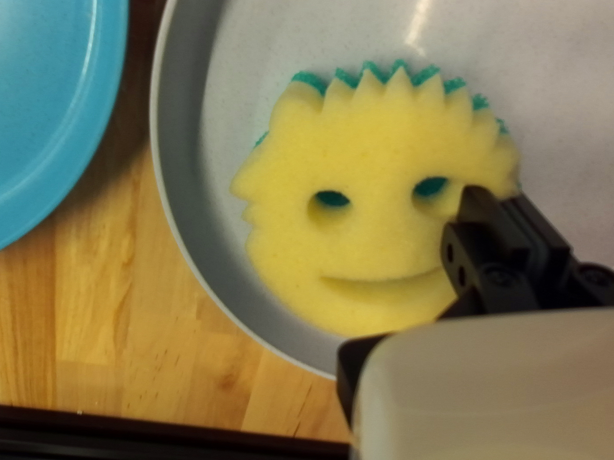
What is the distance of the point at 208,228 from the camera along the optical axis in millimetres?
194

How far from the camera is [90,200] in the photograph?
195mm

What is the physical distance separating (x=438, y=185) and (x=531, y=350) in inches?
3.78

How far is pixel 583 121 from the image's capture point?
0.620 ft

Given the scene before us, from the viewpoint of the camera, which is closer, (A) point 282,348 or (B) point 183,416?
(A) point 282,348

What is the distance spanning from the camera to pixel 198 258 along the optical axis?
0.186 meters

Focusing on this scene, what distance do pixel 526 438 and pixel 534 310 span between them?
4.5 centimetres

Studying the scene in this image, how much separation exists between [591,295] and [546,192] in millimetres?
114

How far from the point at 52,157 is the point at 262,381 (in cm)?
15.9

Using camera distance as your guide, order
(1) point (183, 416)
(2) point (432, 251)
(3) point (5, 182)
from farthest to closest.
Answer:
(1) point (183, 416) > (3) point (5, 182) > (2) point (432, 251)

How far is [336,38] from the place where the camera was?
0.543ft

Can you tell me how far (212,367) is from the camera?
0.250 m

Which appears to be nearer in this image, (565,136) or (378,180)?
(378,180)

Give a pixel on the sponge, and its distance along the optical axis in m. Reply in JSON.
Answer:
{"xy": [354, 238], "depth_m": 0.160}

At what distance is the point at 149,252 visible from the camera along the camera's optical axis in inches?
8.25

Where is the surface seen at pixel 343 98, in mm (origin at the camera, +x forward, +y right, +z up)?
(139, 11, 41)

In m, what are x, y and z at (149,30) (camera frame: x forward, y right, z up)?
(0.163, -0.057, 0.072)

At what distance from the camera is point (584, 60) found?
0.176 metres
